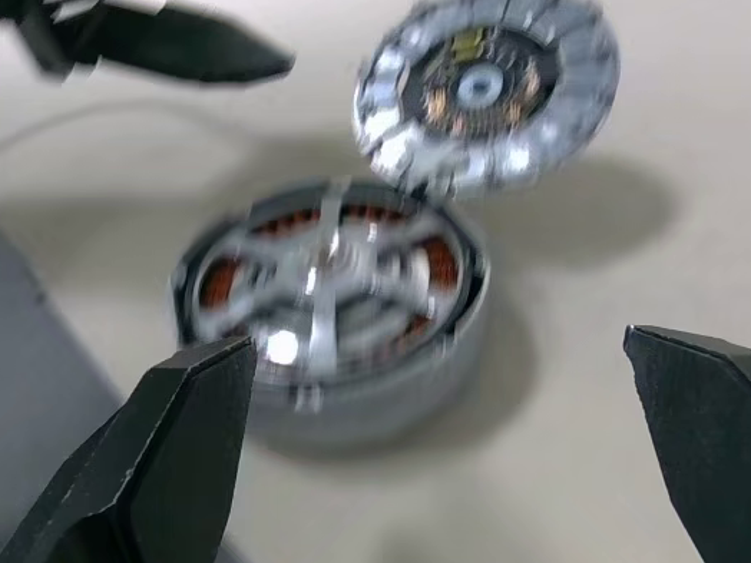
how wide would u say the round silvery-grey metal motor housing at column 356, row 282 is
8.3 cm
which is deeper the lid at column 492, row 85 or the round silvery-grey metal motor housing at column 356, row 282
the lid
